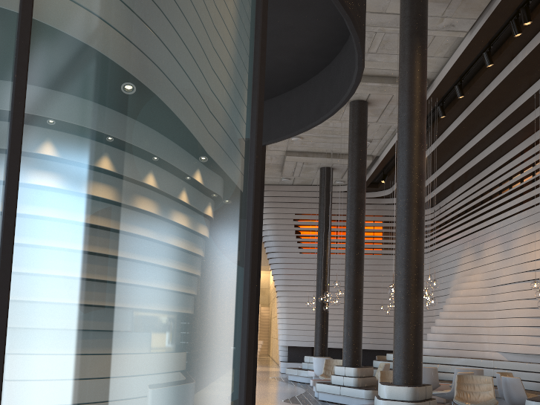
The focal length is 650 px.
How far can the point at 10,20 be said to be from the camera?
4.89 feet

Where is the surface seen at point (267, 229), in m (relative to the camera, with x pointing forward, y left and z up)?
(21.70, 0.07, -0.92)

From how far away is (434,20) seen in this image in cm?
998

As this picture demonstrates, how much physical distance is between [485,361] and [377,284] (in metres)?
7.14

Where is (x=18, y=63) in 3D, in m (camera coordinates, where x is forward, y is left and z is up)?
(1.46, 0.54, 0.30)

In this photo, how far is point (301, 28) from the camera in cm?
316

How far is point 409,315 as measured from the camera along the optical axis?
814 centimetres

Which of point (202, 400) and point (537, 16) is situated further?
point (537, 16)

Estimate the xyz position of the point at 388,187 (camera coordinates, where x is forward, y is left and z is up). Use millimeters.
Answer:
(20510, -3690, 453)

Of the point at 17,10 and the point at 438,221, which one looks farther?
the point at 438,221

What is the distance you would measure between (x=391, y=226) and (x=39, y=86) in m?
20.1

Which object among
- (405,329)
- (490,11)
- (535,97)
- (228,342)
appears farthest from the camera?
(535,97)

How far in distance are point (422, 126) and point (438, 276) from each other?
1088 centimetres

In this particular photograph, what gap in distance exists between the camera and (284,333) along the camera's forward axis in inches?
834

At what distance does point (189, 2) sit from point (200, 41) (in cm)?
10

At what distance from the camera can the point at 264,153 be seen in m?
4.14

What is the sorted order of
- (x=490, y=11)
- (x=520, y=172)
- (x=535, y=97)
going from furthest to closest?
(x=520, y=172), (x=535, y=97), (x=490, y=11)

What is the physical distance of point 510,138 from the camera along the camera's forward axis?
13.4 metres

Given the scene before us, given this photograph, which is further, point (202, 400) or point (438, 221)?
point (438, 221)

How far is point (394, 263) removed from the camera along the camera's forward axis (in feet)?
67.9

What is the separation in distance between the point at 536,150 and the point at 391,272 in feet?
27.8

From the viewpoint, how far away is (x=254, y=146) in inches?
70.6

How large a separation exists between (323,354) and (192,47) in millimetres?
16568
